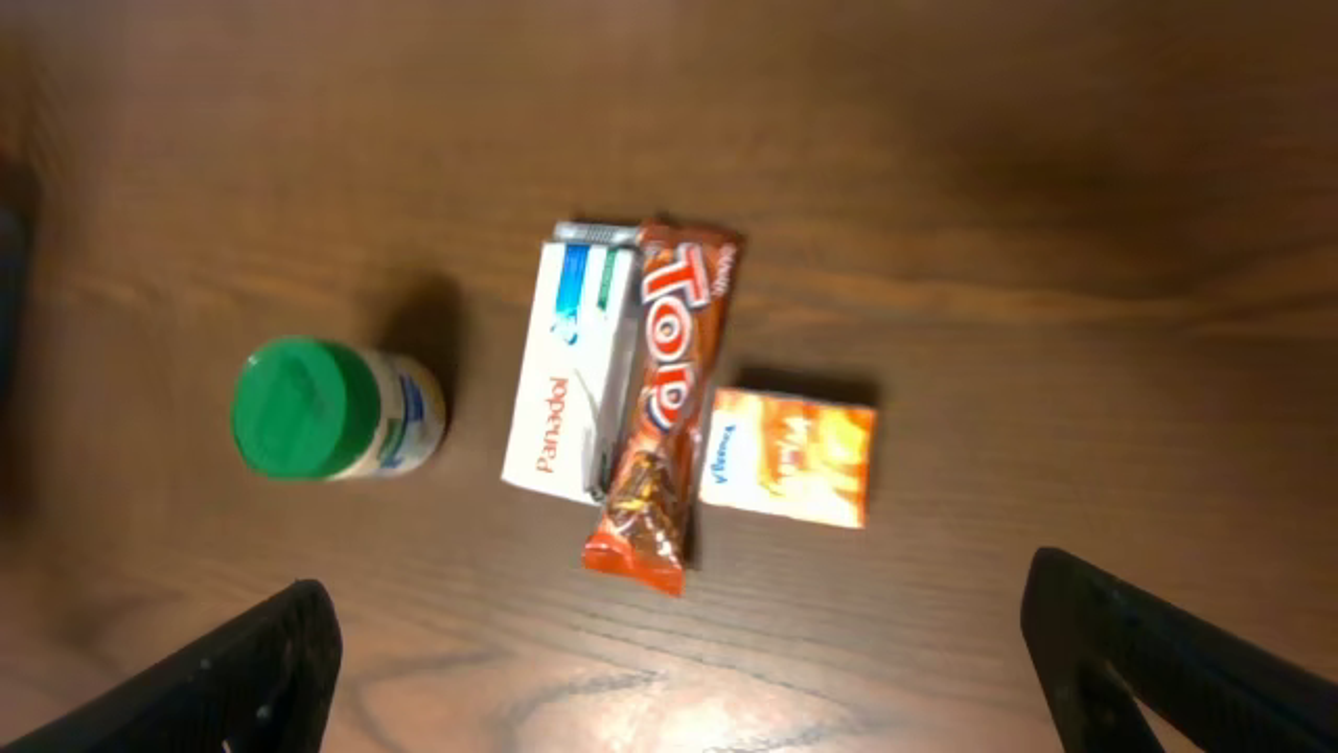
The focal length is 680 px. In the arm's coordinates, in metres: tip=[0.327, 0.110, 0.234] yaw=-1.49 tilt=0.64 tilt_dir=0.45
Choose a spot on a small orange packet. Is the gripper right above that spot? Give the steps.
Small orange packet: at (795, 454)
Where the gripper would land: (794, 528)
Error right in the image: about 0.004 m
Error up in the image: about 0.034 m
Image right, in the arm's axes = (cos(yaw), sin(yaw)) = (cos(-1.49), sin(-1.49)) = (0.081, -0.997)
Image up, in the arm's axes = (-sin(yaw), cos(yaw)) = (0.997, 0.081)
Move = error right * image right + error up * image up = 0.004 * (0.081, -0.997) + 0.034 * (0.997, 0.081) = (0.034, -0.001) m
New position = tip + move = (0.327, 0.110) + (0.034, -0.001) = (0.361, 0.109) m
Length of the move = sqrt(0.034^2 + (-0.001)^2) = 0.034 m
Lined up (within 0.02 m)? 0.034 >= 0.02, so no
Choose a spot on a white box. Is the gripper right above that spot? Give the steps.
White box: at (565, 371)
Where the gripper would land: (794, 528)
Error right in the image: about -0.106 m
Error up in the image: about 0.075 m
Image right, in the arm's axes = (cos(yaw), sin(yaw)) = (cos(-1.49), sin(-1.49)) = (0.081, -0.997)
Image up, in the arm's axes = (-sin(yaw), cos(yaw)) = (0.997, 0.081)
Move = error right * image right + error up * image up = -0.106 * (0.081, -0.997) + 0.075 * (0.997, 0.081) = (0.066, 0.112) m
New position = tip + move = (0.327, 0.110) + (0.066, 0.112) = (0.393, 0.222) m
Length of the move = sqrt(0.066^2 + 0.112^2) = 0.130 m
Lined up (within 0.02 m)? 0.130 >= 0.02, so no
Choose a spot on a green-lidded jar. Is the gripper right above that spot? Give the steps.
Green-lidded jar: at (331, 411)
Where the gripper would land: (794, 528)
Error right in the image: about -0.199 m
Error up in the image: about 0.051 m
Image right, in the arm's axes = (cos(yaw), sin(yaw)) = (cos(-1.49), sin(-1.49)) = (0.081, -0.997)
Image up, in the arm's axes = (-sin(yaw), cos(yaw)) = (0.997, 0.081)
Move = error right * image right + error up * image up = -0.199 * (0.081, -0.997) + 0.051 * (0.997, 0.081) = (0.035, 0.203) m
New position = tip + move = (0.327, 0.110) + (0.035, 0.203) = (0.362, 0.313) m
Length of the move = sqrt(0.035^2 + 0.203^2) = 0.206 m
Lined up (within 0.02 m)? 0.206 >= 0.02, so no
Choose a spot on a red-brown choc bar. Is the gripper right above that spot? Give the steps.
Red-brown choc bar: at (667, 398)
Where the gripper would land: (794, 528)
Error right in the image: about -0.055 m
Error up in the image: about 0.061 m
Image right, in the arm's axes = (cos(yaw), sin(yaw)) = (cos(-1.49), sin(-1.49)) = (0.081, -0.997)
Image up, in the arm's axes = (-sin(yaw), cos(yaw)) = (0.997, 0.081)
Move = error right * image right + error up * image up = -0.055 * (0.081, -0.997) + 0.061 * (0.997, 0.081) = (0.056, 0.060) m
New position = tip + move = (0.327, 0.110) + (0.056, 0.060) = (0.383, 0.170) m
Length of the move = sqrt(0.056^2 + 0.060^2) = 0.082 m
Lined up (within 0.02 m)? 0.082 >= 0.02, so no
